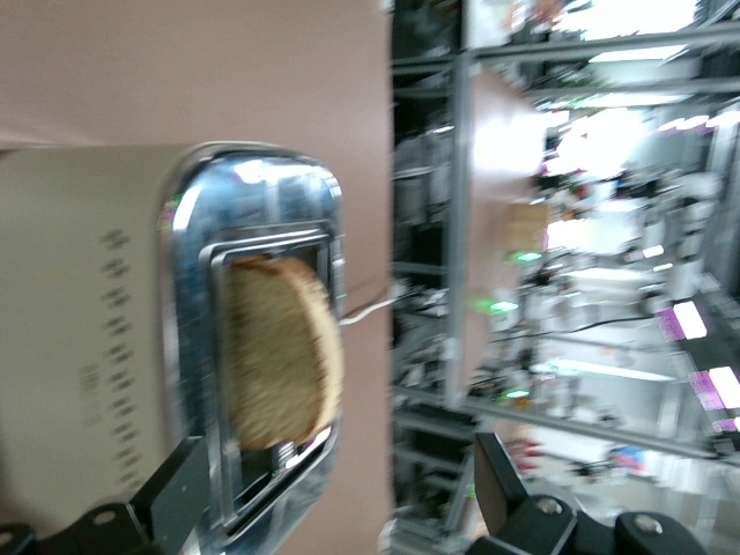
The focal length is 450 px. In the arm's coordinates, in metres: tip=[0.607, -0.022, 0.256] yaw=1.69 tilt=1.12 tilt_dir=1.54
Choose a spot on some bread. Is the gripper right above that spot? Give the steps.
Bread: pixel (283, 343)
Where the gripper would land: (182, 396)
Error right in the image ≈ 0.043 m
Error up in the image ≈ 0.013 m
Image right, in the arm's axes = (cos(yaw), sin(yaw)) = (cos(1.69), sin(1.69)) = (-0.119, 0.993)
Image up, in the arm's axes = (-sin(yaw), cos(yaw)) = (-0.993, -0.119)
Move = error right · image right + error up · image up = 0.043 · (-0.119, 0.993) + 0.013 · (-0.993, -0.119) = (-0.018, 0.041) m
Target = tip + move = (0.607, -0.022) + (-0.018, 0.041) = (0.589, 0.019) m
Distance to move = √((-0.018)² + 0.041²) = 0.045 m
Lined up (within 0.02 m)? 0.045 ≥ 0.02, so no
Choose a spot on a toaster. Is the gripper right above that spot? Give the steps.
Toaster: pixel (121, 237)
Where the gripper would land: (182, 396)
Error right in the image ≈ -0.004 m
Error up in the image ≈ 0.071 m
Image right, in the arm's axes = (cos(yaw), sin(yaw)) = (cos(1.69), sin(1.69)) = (-0.119, 0.993)
Image up, in the arm's axes = (-sin(yaw), cos(yaw)) = (-0.993, -0.119)
Move = error right · image right + error up · image up = -0.004 · (-0.119, 0.993) + 0.071 · (-0.993, -0.119) = (-0.070, -0.012) m
Target = tip + move = (0.607, -0.022) + (-0.070, -0.012) = (0.537, -0.034) m
Distance to move = √((-0.070)² + (-0.012)²) = 0.071 m
Lined up (within 0.02 m)? 0.071 ≥ 0.02, so no
